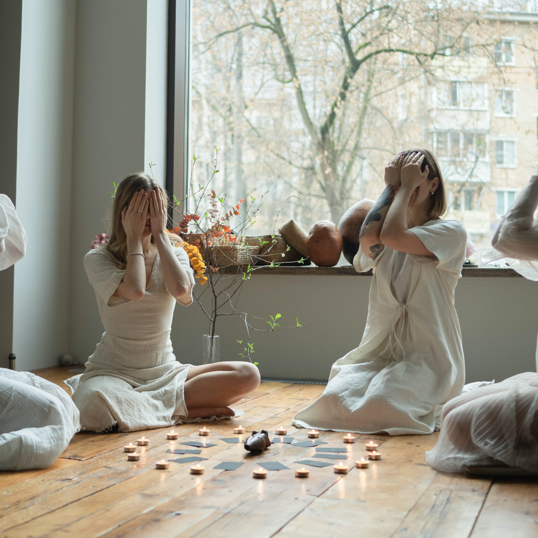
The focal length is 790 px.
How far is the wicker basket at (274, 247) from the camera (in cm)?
455.1
